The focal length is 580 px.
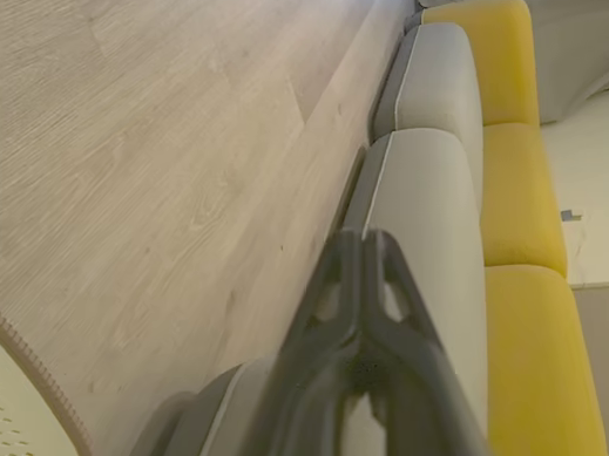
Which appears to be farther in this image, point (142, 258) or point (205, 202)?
point (205, 202)

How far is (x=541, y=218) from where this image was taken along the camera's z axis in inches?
86.71

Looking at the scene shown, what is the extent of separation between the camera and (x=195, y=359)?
3.019 feet

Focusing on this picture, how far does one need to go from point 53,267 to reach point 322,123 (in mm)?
1015

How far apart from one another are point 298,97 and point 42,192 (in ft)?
2.783

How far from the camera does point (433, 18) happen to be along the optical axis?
9.421ft

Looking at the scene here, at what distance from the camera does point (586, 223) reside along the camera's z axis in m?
2.588

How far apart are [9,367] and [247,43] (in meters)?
0.871

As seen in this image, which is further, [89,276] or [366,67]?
[366,67]

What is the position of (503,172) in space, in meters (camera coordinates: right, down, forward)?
(0.907, -0.252, 2.538)

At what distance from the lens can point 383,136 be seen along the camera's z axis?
1.889 m

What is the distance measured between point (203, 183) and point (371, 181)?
0.776m

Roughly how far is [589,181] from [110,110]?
2.713 m

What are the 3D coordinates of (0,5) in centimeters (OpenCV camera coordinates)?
(-31.9, -23.5, 61.9)

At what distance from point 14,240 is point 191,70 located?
45.1cm

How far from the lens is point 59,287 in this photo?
0.681 m

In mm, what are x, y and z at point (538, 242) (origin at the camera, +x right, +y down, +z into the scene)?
(882, 55, 2109)

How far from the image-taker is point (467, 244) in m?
1.489

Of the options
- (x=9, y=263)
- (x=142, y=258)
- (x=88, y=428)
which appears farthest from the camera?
(x=142, y=258)

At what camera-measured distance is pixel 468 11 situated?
283.2cm

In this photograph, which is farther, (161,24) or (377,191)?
(377,191)

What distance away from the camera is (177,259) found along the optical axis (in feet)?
2.940

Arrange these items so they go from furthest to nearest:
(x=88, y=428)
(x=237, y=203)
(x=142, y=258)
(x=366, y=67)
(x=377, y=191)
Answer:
(x=366, y=67), (x=377, y=191), (x=237, y=203), (x=142, y=258), (x=88, y=428)
